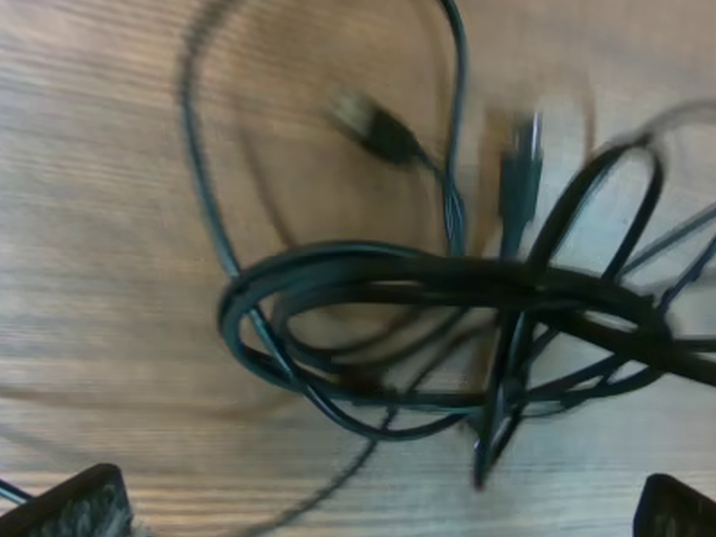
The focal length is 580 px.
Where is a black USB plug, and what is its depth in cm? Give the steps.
Pixel: (375, 127)
Opposite edges: (333, 97), (415, 158)
Size in the image = sqrt((415 - 333)^2 + (158 - 97)^2) = 102 px
Physical size: about 3.5 cm
Depth = focal length * physical size / size in the image = 580 * 3.5 / 102 = 19.9 cm
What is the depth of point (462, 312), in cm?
23.0
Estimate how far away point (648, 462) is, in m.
0.299
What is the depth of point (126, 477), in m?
0.200
